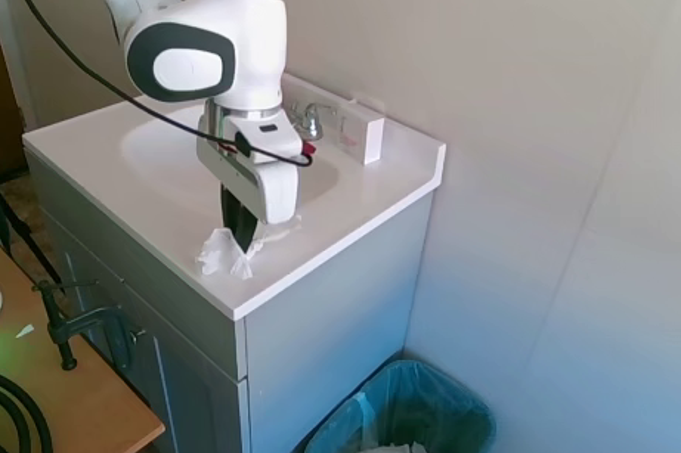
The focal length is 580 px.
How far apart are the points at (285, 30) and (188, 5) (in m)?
0.107
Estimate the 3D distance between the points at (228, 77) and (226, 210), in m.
0.216
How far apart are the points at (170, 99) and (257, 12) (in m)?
0.129
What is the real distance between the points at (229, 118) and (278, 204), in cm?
11.2
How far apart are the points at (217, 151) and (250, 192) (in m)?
0.090
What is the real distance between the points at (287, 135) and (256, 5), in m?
0.144
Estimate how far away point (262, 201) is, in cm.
66.5
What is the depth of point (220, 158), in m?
0.736
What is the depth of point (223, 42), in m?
0.593
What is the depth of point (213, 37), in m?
0.588
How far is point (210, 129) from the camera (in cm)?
68.3
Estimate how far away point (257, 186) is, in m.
0.668
